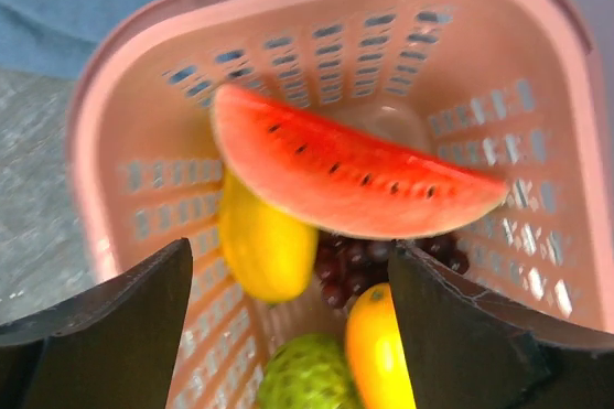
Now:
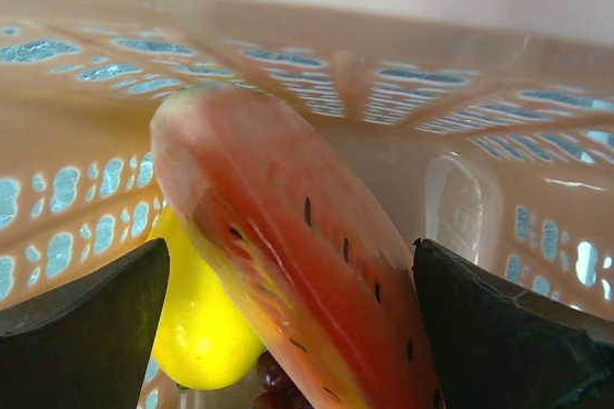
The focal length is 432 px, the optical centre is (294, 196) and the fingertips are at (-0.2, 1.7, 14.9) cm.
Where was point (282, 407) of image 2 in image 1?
[341, 289]
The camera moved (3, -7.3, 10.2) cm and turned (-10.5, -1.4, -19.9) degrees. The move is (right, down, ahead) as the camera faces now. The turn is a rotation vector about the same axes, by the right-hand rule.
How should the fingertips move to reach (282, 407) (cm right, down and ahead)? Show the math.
In image 1: (341, 289)
Lens distortion: small
Corrected for the turn = (341, 289) rotated by (10.5, 1.4, 19.9) degrees = (330, 222)
Shift in y = 222 - 407 = -185 px
Pixels from centre = 222 - 196 = 26 px
Depth = (focal length · move down - pixels from centre · move ahead) / shift = (432 · (-7.3) - 26 · 10.2) / (-185) = (-3153.6 - 265.2) / (-185) = -3418.8 / (-185) = 18.5 cm
Right of the camera = (x - centre x) · depth / focal length = (282 - 294) · 18.5 / 432 = -0.5 cm
Down from the camera = (y - centre y) · depth / focal length = (407 - 196) · 18.5 / 432 = 9.0 cm
Offset = (right, down, depth) - fingertips = (-0.5, 9.0, 18.5) - (-0.2, 1.7, 14.9) = (-0.3, 7.3, 3.6) cm
Would closing now pinch that exact spot? no
